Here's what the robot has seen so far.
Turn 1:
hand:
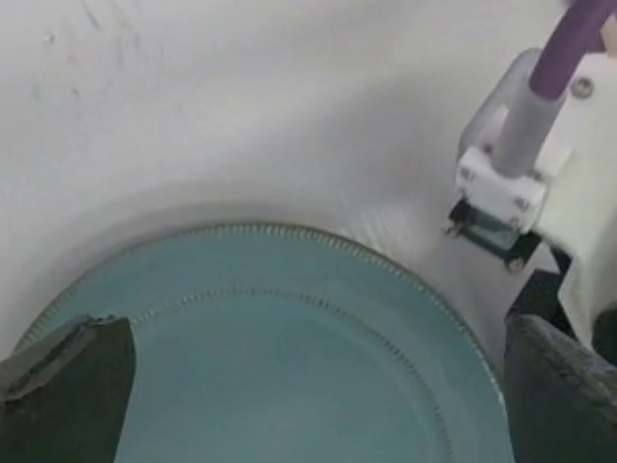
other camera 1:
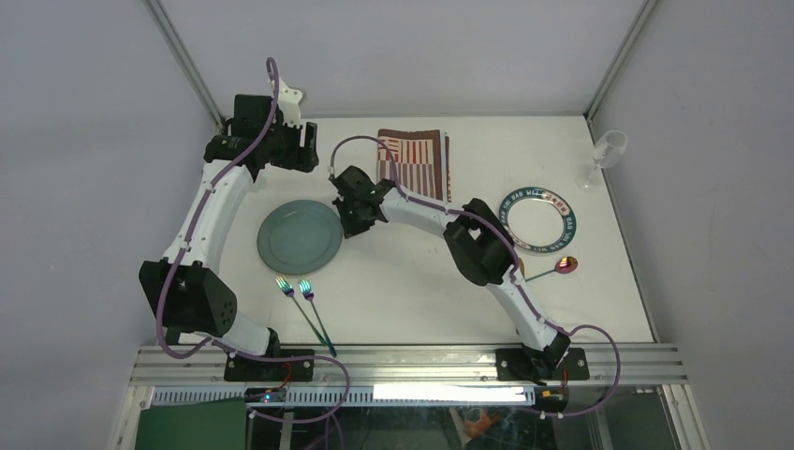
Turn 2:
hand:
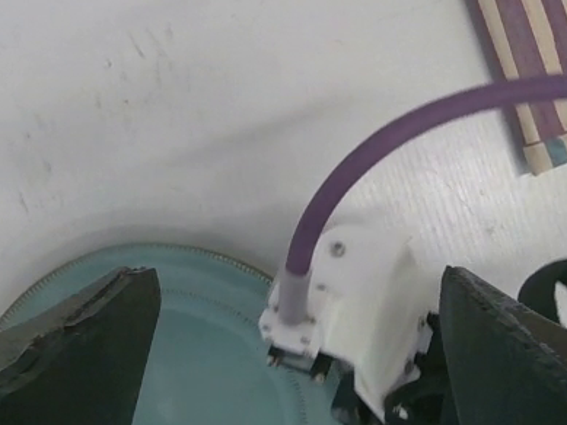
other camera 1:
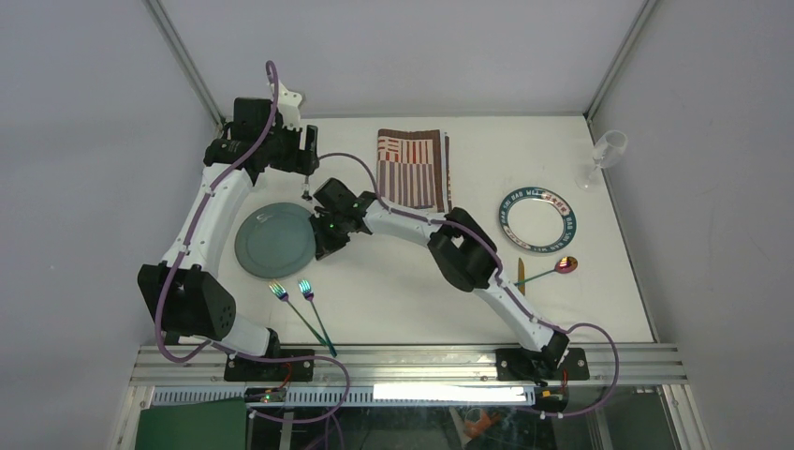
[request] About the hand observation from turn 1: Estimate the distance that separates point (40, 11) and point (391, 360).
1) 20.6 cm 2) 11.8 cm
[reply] 1
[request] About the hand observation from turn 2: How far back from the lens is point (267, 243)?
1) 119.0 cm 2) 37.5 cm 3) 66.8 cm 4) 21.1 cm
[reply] 2
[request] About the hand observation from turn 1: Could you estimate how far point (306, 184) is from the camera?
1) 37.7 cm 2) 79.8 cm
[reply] 1
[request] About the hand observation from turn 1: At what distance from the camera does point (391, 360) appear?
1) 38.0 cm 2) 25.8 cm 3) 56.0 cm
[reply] 1
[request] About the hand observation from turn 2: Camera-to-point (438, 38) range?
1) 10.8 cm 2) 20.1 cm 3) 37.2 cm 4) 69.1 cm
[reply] 3
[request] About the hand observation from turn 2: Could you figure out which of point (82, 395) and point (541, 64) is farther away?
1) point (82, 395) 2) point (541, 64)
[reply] 2
